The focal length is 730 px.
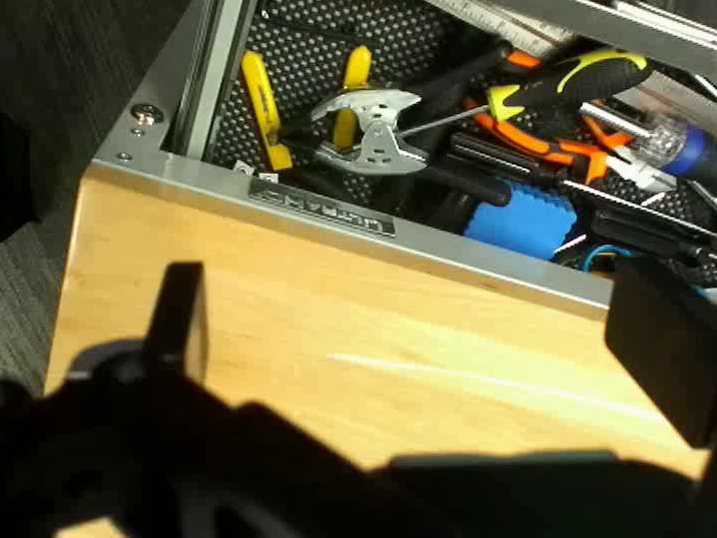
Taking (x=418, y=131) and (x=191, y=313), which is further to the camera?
(x=418, y=131)

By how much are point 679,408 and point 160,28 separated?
1.180 m

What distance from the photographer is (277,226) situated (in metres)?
0.430

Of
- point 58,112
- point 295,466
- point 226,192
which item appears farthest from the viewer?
point 58,112

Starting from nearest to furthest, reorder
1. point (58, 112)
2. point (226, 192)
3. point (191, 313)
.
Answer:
1. point (191, 313)
2. point (226, 192)
3. point (58, 112)

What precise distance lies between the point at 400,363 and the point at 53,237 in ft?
3.572

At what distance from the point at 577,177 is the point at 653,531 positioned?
47.6cm

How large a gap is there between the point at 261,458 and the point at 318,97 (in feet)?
1.459

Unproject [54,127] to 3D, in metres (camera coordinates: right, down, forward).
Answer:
(-0.533, -0.248, 1.253)

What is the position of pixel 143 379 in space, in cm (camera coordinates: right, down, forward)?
(-3.2, 1.6, 10.8)

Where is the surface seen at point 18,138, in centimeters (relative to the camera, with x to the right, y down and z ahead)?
(-57.9, -22.2, 121.2)

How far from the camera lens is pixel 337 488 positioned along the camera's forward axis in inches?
3.25

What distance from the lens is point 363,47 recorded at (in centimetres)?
49.3

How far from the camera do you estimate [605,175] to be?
54.2cm

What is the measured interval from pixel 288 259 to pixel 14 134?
3.164 feet

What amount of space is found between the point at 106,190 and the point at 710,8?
1145 mm

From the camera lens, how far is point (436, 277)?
0.442 m

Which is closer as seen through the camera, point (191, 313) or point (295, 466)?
point (295, 466)

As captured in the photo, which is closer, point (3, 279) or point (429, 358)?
point (429, 358)

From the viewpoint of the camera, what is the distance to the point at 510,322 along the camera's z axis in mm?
455

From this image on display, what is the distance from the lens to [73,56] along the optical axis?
119.3 centimetres

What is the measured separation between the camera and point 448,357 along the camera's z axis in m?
0.466

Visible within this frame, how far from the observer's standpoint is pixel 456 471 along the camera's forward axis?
0.311 feet
